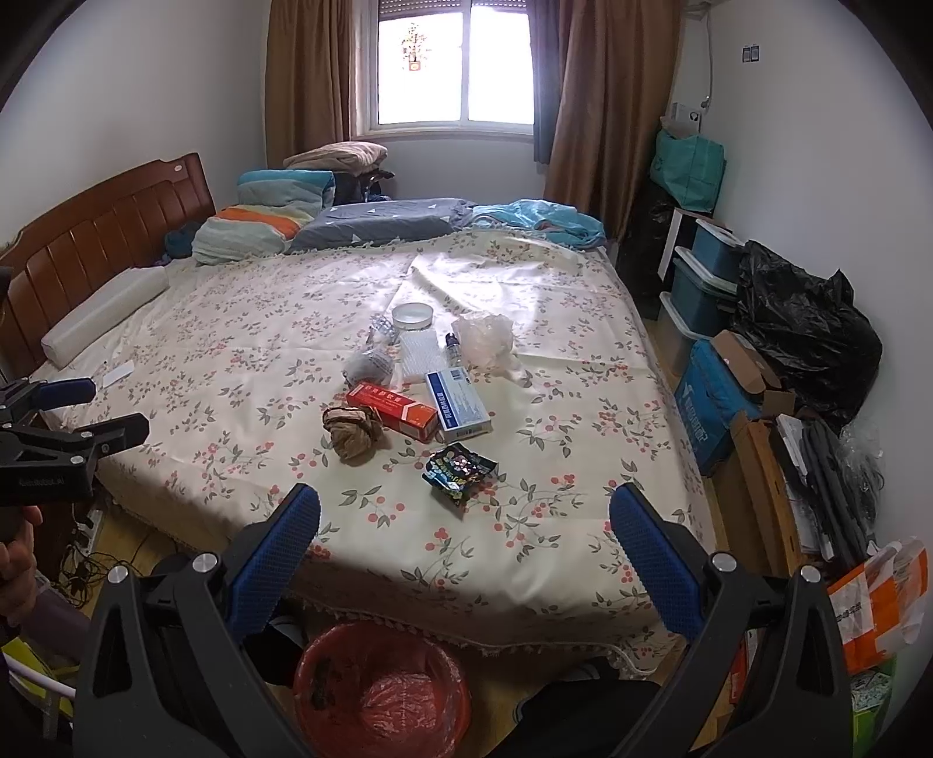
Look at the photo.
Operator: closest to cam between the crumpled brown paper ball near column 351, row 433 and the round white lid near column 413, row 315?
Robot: crumpled brown paper ball
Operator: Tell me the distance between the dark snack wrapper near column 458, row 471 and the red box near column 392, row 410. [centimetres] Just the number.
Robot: 13.2
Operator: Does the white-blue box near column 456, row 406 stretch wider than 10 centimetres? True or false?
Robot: false
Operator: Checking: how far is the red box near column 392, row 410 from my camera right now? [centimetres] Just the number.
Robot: 49.3
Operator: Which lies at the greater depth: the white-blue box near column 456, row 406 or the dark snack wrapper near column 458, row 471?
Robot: white-blue box
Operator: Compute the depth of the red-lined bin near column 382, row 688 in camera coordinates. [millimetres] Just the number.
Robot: 597
